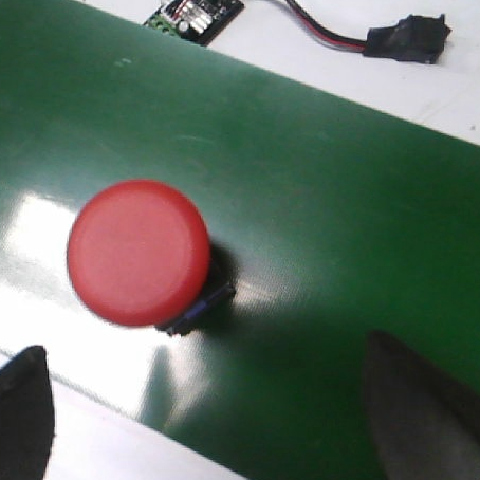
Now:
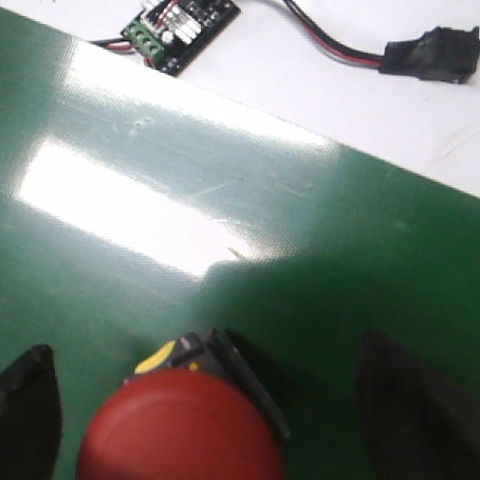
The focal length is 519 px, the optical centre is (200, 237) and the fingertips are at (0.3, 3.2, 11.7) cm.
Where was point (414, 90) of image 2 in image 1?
[393, 70]
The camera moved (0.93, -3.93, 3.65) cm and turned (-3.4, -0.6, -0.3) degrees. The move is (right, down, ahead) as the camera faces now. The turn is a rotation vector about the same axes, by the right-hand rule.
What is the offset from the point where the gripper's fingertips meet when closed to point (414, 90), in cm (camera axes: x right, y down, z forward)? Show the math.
In image 1: (393, 70)
Lens distortion: small
Without the rotation = (393, 70) rotated by (3.4, 0.6, 0.3) degrees = (404, 36)
Parallax in y = 36 − 90 = -54 px
Pixels from centre = 36 − 237 = -201 px
Depth = (focal length × move down − pixels from centre × move ahead) / parallax = (519 × (-3.93) − (-201) × 3.65) / (-54) = (-2039.67 − (-733.65)) / (-54) = -1306.02 / (-54) = 24.2 cm
Right of the camera = (x − centre x) × depth / focal length = (414 − 200) × 24.2 / 519 = 10.0 cm
Down from the camera = (y − centre y) × depth / focal length = (90 − 237) × 24.2 / 519 = -6.9 cm
From the fingertips = (right, down, depth) − fingertips = (10.0, -6.9, 24.2) − (0.3, 3.2, 11.7) = (9.7, -10.1, 12.5) cm
Would closing now pinch that exact spot? no
